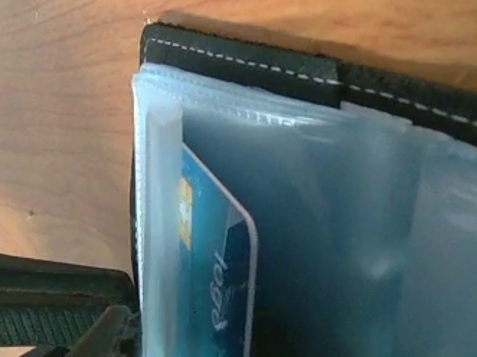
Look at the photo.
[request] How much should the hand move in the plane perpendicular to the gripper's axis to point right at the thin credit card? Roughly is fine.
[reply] 0 centimeters to the right and 1 centimeter up
